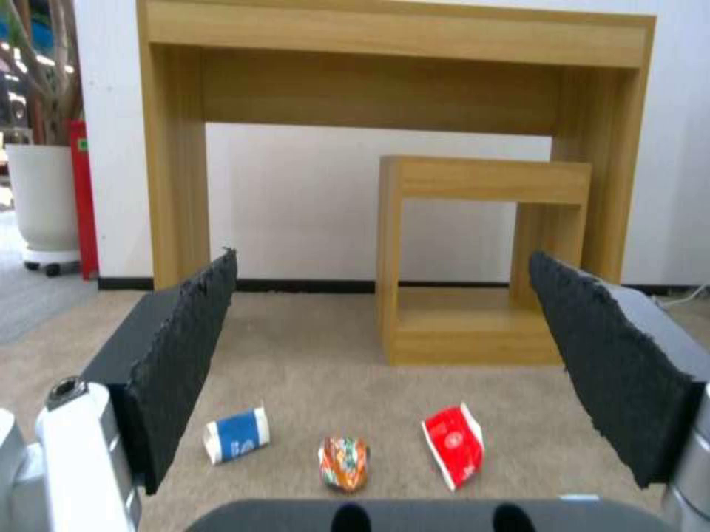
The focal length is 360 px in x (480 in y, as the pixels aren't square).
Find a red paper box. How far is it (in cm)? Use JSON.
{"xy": [454, 445], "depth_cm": 69.2}
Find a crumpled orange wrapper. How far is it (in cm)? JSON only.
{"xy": [343, 463], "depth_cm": 64.4}
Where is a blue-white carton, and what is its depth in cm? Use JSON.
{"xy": [237, 436], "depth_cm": 70.3}
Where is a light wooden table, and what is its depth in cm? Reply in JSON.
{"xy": [392, 52], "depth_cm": 88.6}
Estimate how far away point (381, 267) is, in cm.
119.0
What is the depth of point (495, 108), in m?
1.210
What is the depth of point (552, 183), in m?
0.980
